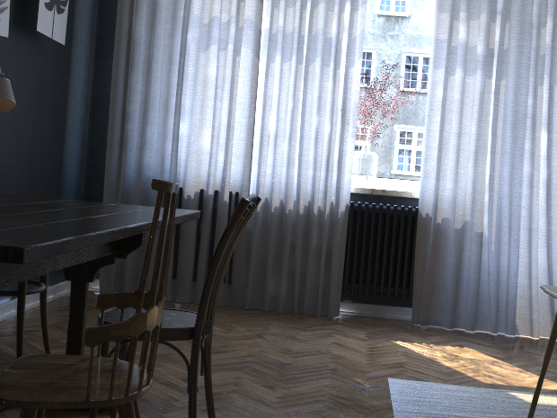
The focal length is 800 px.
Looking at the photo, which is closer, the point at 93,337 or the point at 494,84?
the point at 93,337

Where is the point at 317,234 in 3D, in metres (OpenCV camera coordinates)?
(0.25, 0.16, 5.07)

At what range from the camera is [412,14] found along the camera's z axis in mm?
5347

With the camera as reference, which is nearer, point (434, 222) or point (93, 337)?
point (93, 337)

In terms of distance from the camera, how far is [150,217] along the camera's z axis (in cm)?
244

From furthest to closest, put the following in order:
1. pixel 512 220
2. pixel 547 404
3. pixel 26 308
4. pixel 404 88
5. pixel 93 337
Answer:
pixel 404 88
pixel 512 220
pixel 26 308
pixel 547 404
pixel 93 337

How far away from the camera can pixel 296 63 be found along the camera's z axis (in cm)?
504

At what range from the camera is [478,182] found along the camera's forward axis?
16.1ft

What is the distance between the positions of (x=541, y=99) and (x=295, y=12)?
163 cm

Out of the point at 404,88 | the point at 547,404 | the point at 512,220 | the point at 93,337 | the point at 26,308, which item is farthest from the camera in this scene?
the point at 404,88

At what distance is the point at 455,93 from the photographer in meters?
4.96

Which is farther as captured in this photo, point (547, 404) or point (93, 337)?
point (547, 404)

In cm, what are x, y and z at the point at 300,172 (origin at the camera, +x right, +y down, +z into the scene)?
(14, -23, 503)

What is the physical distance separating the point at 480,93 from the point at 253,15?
1.52 metres

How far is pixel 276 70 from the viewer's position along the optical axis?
506cm

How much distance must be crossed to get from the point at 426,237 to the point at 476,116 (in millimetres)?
825

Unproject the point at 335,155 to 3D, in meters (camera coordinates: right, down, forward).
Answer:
(0.36, -0.34, 5.06)

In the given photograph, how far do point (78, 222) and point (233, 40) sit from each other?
3.30 metres

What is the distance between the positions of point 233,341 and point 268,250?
1.01 m

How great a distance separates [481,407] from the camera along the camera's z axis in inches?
128

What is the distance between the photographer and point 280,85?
5026mm

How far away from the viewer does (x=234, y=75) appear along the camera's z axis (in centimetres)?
507

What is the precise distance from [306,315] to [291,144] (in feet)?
3.58
